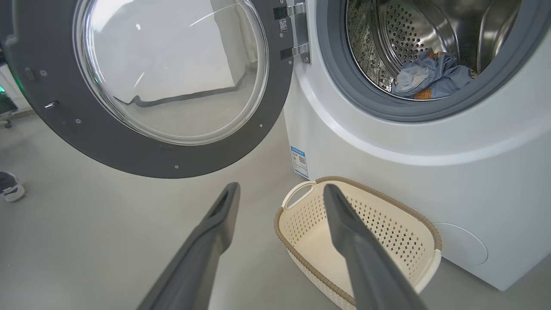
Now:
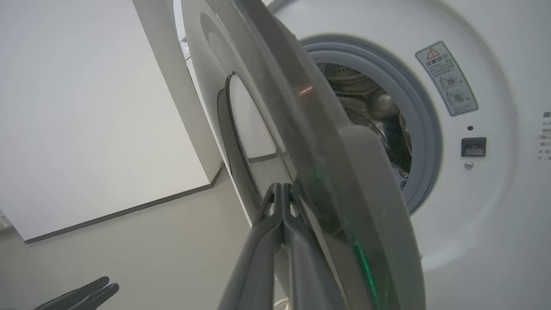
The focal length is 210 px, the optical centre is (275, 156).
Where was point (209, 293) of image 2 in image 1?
[238, 173]
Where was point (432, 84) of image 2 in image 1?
out of view
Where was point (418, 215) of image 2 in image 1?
[489, 100]
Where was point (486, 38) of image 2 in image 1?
out of view
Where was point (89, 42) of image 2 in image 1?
out of view
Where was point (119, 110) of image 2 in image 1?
out of view
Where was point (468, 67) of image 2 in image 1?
out of view
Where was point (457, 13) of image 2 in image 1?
out of view
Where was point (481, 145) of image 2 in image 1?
out of view
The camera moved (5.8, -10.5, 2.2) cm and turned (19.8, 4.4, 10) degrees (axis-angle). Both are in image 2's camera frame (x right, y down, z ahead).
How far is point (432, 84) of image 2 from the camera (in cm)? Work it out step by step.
In image 1: out of view, so can't triangulate
Estimated depth ~ 21.1 cm
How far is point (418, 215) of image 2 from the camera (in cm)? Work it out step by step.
In image 1: (489, 100)
Lens distortion: too large to triangulate
Estimated depth ~ 28.3 cm
